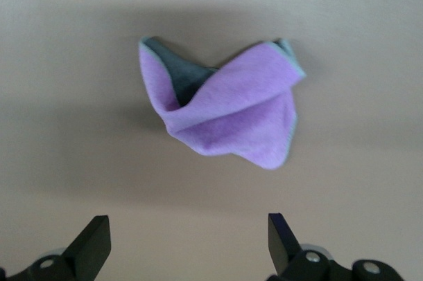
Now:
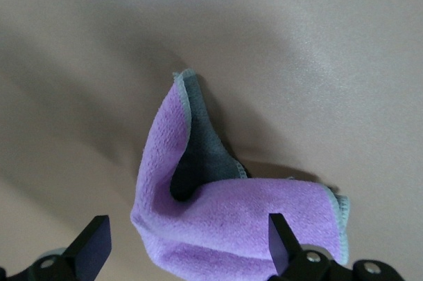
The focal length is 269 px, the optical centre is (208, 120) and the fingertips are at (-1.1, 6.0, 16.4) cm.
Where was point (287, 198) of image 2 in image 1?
[244, 63]
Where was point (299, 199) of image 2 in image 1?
[252, 58]
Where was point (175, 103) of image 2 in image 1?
[146, 56]
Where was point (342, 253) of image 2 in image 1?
[297, 69]
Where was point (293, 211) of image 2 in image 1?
[251, 66]
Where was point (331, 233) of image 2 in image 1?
[282, 63]
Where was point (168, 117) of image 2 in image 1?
[146, 65]
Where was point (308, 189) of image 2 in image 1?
[254, 50]
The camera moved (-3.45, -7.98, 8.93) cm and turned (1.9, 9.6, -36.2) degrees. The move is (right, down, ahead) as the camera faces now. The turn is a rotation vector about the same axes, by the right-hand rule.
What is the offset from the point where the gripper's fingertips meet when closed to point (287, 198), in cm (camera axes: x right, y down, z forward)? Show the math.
Match in image 1: (244, 63)
Lens distortion: small
With the camera's turn undone = (244, 63) rotated by (-1.9, -9.6, 36.2) degrees = (225, 90)
Shift in y = 90 - 198 = -108 px
Pixels from centre = 90 - 120 = -30 px
Depth = (focal length * move down - pixels from centre * move ahead) / shift = (269 * (-7.98) - (-30) * 8.93) / (-108) = (-2146.62 - (-267.9)) / (-108) = -1878.72 / (-108) = 17.4 cm
Right of the camera = (x - centre x) * depth / focal length = (287 - 208) * 17.4 / 269 = 5.1 cm
Down from the camera = (y - centre y) * depth / focal length = (198 - 120) * 17.4 / 269 = 5.0 cm
From the fingertips = (right, down, depth) - fingertips = (5.1, 5.0, 17.4) - (-1.1, 6.0, 16.4) = (6.2, -1.0, 1.0) cm
Would the fingertips close on that exact spot? no
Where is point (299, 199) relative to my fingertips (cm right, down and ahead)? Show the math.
Match in image 1: (252, 58)
Lens distortion: small
With the camera's turn undone = (252, 58) rotated by (-1.9, -9.6, 36.2) degrees = (234, 91)
Shift in y = 91 - 199 = -108 px
Pixels from centre = 91 - 120 = -29 px
Depth = (focal length * move down - pixels from centre * move ahead) / shift = (269 * (-7.98) - (-29) * 8.93) / (-108) = (-2146.62 - (-258.97)) / (-108) = -1887.65 / (-108) = 17.5 cm
Right of the camera = (x - centre x) * depth / focal length = (299 - 208) * 17.5 / 269 = 5.9 cm
Down from the camera = (y - centre y) * depth / focal length = (199 - 120) * 17.5 / 269 = 5.1 cm
From the fingertips = (right, down, depth) - fingertips = (5.9, 5.1, 17.5) - (-1.1, 6.0, 16.4) = (7.0, -0.9, 1.1) cm
Would the fingertips close on that exact spot? no
